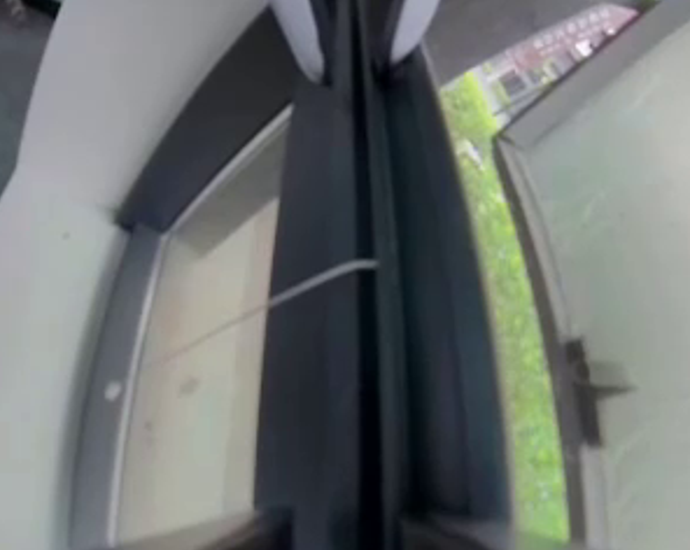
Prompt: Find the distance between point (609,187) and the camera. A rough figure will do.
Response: 15 inches

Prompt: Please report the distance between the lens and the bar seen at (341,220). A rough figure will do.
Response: 6 inches

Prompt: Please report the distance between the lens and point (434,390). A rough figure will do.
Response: 5 inches

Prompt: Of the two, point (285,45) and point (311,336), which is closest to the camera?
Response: point (311,336)

